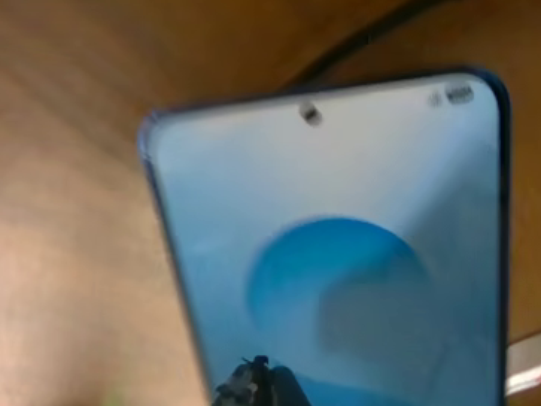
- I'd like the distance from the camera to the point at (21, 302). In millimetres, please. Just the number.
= 242
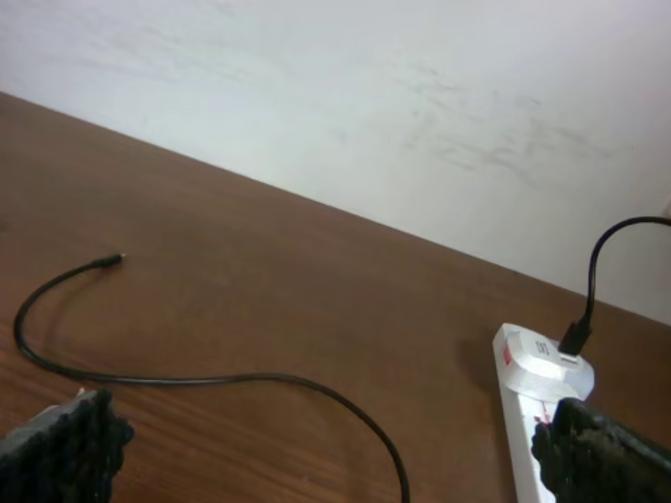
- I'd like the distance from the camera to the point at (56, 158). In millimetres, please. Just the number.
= 532
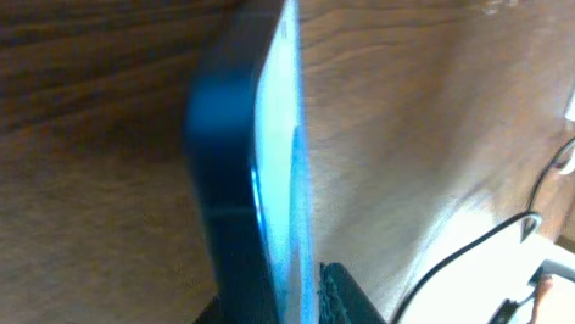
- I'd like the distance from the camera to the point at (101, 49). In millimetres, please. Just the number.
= 82
